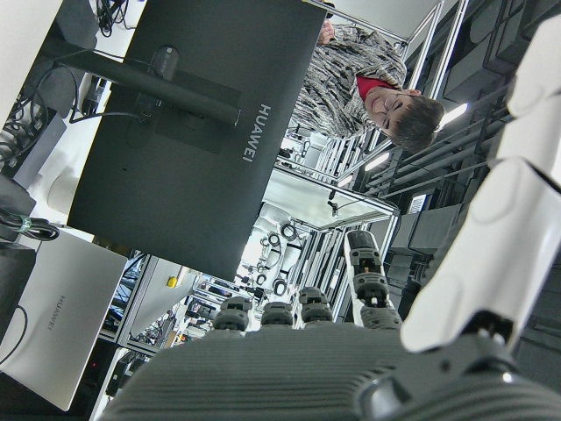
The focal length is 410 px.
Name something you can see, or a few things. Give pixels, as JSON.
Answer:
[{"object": "person", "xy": [351, 71]}]

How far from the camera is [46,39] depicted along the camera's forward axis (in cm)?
61.8

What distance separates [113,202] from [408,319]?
71.3cm

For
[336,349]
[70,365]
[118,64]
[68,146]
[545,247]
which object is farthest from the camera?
[68,146]

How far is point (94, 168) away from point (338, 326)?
0.708 metres

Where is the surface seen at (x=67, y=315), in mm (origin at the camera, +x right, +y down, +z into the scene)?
(-432, 205, 820)

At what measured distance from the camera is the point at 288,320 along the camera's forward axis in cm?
25.3

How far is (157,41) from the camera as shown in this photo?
0.732 metres

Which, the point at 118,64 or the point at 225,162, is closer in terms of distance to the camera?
the point at 118,64

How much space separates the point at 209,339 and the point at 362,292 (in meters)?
0.091

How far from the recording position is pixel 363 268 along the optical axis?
0.207 metres

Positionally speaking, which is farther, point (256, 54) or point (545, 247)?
point (256, 54)

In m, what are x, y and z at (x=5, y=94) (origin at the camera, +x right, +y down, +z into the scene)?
(-0.339, -0.147, 0.496)

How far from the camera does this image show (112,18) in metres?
0.803

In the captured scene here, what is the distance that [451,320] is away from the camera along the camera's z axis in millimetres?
78

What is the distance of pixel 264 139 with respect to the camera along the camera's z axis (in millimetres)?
729

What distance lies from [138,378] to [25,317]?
0.901 meters

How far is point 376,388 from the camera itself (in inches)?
3.26
